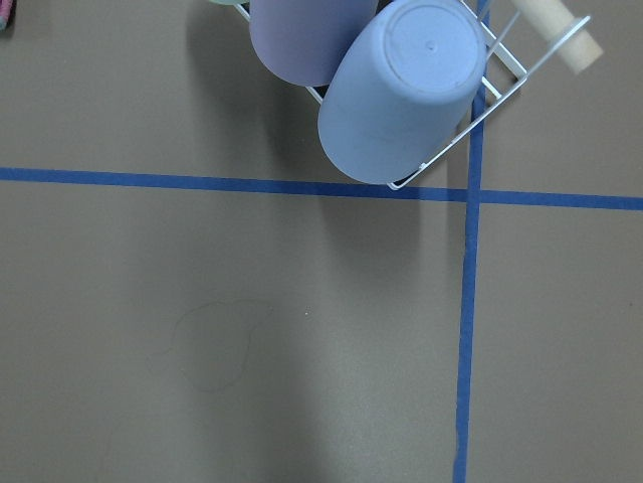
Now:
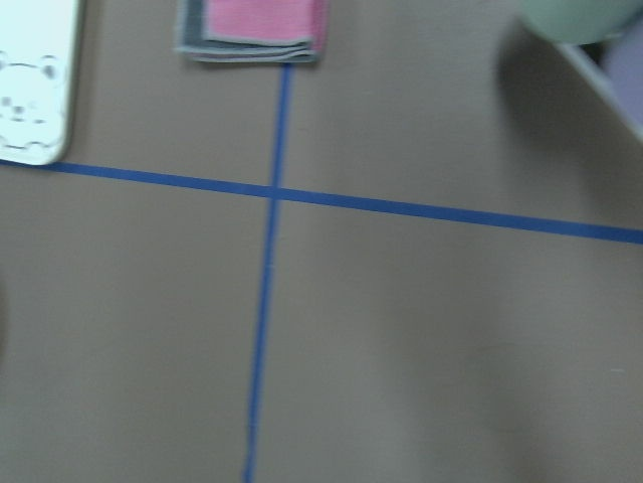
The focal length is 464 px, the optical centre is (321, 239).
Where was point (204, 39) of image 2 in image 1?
out of view
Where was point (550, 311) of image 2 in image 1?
[241, 257]
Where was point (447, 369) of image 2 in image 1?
[152, 331]
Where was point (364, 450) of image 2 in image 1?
[76, 433]
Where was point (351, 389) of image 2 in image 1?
[55, 370]
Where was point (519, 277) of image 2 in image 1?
[210, 228]
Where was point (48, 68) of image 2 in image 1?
out of view
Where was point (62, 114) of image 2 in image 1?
out of view
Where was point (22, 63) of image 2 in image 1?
out of view
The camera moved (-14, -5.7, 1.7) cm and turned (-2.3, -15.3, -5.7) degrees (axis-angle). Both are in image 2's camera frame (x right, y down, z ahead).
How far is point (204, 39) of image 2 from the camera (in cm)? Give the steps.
In image 1: out of view, so can't triangulate
Depth by eye ≈ 41.3 cm
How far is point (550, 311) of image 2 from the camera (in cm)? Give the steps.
In image 1: (241, 257)
Lens distortion: small
Without the rotation = (241, 257) rotated by (2.3, 15.3, 5.7) degrees = (365, 236)
Shift in x = 365 - 550 = -185 px
Pixels from centre = 365 - 321 = 44 px
Depth = (focal length * move right - pixels from centre * move ahead) / shift = (464 * (-14) - 44 * 1.7) / (-185) = (-6496 - 74.8) / (-185) = -6570.8 / (-185) = 35.5 cm
